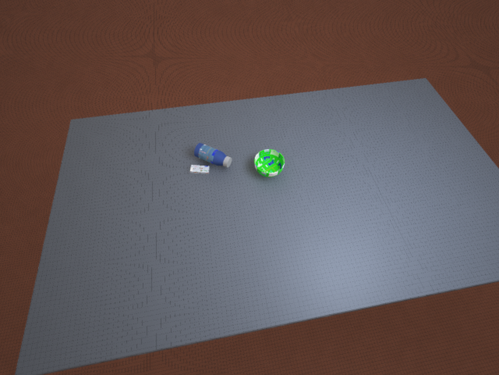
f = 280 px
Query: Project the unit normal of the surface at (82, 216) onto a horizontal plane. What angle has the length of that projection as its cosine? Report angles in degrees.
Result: 90 degrees.
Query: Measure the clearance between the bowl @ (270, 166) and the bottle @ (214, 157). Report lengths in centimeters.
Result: 6.7 centimeters.
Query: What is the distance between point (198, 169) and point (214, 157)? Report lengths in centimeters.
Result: 5.9 centimeters.
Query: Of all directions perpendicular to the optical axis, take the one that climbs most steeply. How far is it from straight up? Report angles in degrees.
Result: 58 degrees.
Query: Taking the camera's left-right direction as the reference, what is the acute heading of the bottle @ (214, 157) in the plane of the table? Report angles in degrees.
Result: 27 degrees.
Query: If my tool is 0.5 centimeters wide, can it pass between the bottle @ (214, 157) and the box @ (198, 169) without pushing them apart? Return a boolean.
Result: True
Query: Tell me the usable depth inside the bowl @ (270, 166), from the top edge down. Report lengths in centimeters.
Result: 3.5 centimeters.
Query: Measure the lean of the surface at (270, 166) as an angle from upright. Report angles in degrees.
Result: 90 degrees.
